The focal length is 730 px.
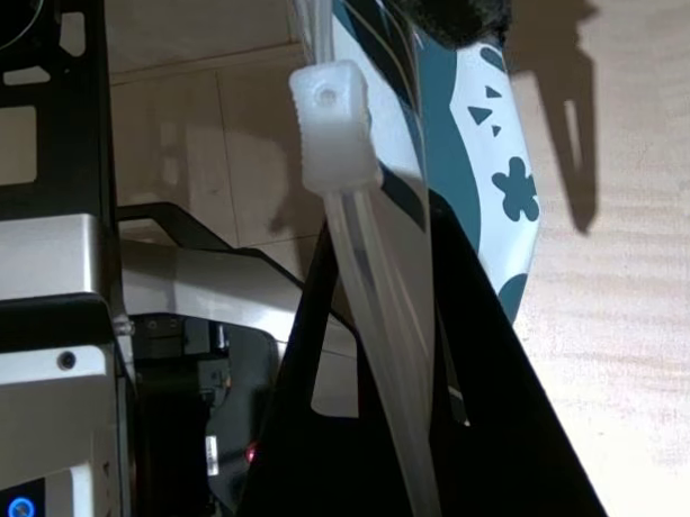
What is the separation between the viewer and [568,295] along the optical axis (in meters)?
0.30

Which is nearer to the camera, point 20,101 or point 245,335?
point 20,101

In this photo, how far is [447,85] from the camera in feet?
0.44

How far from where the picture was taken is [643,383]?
29.7cm

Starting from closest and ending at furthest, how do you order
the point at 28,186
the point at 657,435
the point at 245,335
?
the point at 657,435, the point at 28,186, the point at 245,335

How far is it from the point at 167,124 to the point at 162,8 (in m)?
0.21

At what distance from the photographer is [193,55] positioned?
3.809 feet

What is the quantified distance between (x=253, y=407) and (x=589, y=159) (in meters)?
0.59

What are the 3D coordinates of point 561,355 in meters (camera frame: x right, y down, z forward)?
(0.088, 0.039, 0.301)

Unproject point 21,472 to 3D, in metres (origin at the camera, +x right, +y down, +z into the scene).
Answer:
(-0.140, 0.092, 0.314)

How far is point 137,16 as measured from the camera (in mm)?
1185

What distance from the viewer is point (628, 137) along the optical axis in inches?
12.41

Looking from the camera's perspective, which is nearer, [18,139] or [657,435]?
[657,435]

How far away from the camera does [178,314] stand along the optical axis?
830 millimetres

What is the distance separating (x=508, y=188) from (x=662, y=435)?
0.20 metres

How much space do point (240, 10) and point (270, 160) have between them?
269 millimetres

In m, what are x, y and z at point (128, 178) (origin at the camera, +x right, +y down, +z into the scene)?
(-0.341, -0.128, 1.129)

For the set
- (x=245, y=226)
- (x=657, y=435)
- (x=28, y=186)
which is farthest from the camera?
(x=245, y=226)

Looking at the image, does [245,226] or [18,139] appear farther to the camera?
[245,226]

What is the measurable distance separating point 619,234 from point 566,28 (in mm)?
96

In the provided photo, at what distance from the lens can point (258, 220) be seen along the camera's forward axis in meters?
1.09

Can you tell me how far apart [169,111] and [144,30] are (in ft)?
0.51

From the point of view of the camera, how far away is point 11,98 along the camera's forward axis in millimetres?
495
